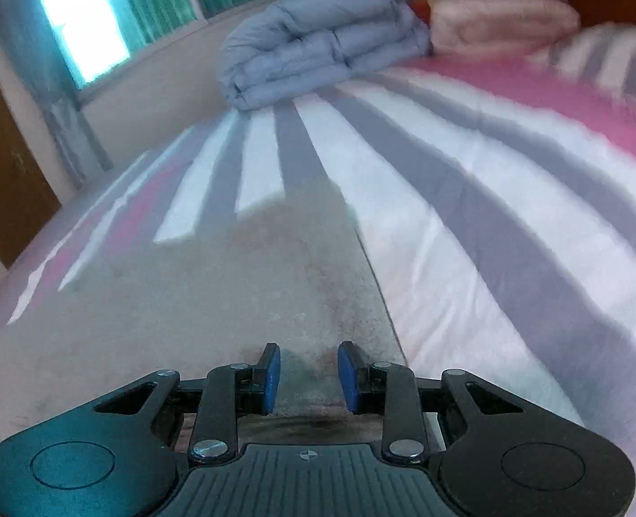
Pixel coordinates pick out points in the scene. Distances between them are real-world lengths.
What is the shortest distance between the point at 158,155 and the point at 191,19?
1.02 metres

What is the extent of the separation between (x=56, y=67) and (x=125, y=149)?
657 millimetres

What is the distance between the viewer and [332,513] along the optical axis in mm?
40

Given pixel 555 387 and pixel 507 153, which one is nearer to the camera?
pixel 555 387

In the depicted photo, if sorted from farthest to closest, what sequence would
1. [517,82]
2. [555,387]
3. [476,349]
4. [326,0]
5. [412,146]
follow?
[326,0] → [517,82] → [412,146] → [476,349] → [555,387]

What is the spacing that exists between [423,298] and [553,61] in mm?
645

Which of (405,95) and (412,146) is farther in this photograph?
(405,95)

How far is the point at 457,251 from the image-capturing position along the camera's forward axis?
0.18 meters

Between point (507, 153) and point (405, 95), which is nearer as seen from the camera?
point (507, 153)

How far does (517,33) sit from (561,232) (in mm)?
822

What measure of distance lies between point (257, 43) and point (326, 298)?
747mm

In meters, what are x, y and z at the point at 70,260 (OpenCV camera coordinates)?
(-0.417, -0.003, 0.453)

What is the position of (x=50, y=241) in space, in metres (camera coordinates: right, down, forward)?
(-0.693, -0.054, 0.664)

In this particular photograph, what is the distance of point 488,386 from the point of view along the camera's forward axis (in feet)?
0.25

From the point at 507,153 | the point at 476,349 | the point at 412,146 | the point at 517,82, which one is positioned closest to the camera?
the point at 476,349

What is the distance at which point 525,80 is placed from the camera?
403 mm

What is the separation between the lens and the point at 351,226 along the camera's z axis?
0.734 feet

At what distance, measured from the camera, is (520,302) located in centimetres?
14.0

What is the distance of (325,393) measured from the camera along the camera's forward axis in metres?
0.12

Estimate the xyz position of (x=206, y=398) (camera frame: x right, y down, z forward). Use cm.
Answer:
(-2.8, 3.5, 7.5)

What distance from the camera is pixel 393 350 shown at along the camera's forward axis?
0.15 meters

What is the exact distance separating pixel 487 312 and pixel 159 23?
1.88 m

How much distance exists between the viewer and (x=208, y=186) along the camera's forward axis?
422 millimetres
